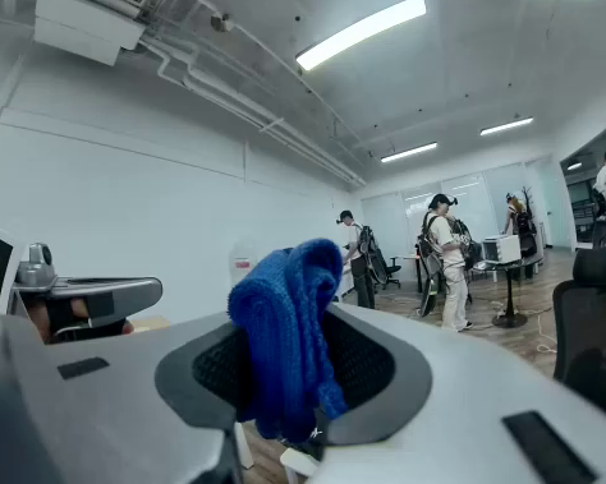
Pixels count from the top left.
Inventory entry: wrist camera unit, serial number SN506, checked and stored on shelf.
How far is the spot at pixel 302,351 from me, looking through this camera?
roughly 0.08 meters

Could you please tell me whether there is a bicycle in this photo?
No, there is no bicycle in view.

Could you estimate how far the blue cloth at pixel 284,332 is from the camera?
roughly 0.08 meters

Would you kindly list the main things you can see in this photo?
In view are a gripper with a blue cloth, several people wearing head-mounted gear and backpacks, office chairs, a small round table with a white box-shaped item on it, ceiling lights and overhead pipes.

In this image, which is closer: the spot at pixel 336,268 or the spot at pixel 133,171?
the spot at pixel 336,268

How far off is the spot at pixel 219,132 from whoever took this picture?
roughly 2.07 meters

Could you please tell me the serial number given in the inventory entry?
SN506

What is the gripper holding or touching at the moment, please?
The gripper is holding a folded blue cloth.

